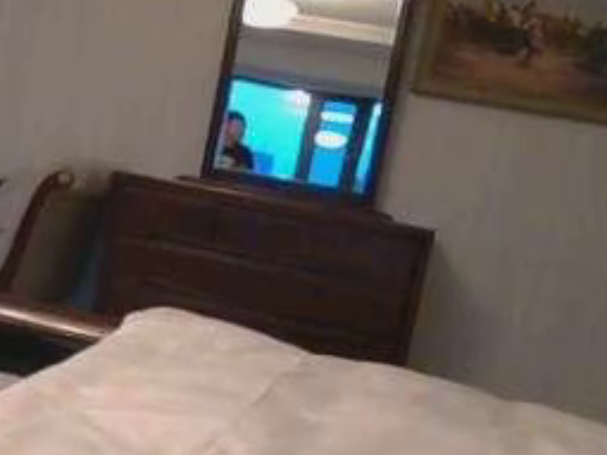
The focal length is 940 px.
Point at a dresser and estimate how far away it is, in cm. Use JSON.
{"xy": [327, 277], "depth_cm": 316.8}
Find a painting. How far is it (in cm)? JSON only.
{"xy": [539, 27], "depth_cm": 339.3}
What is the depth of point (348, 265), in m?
3.151
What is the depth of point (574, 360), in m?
3.465
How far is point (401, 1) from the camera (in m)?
3.458
